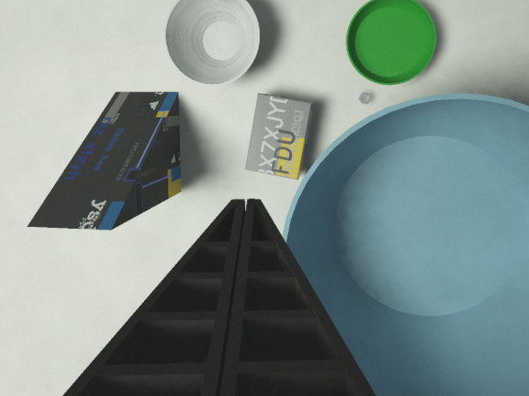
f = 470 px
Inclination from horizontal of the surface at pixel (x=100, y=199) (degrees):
54
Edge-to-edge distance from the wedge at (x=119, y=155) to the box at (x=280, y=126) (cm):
6.7
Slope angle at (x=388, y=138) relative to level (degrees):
59
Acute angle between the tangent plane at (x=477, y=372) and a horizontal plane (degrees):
73
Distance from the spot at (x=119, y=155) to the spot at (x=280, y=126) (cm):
13.0
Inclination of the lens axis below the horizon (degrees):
74
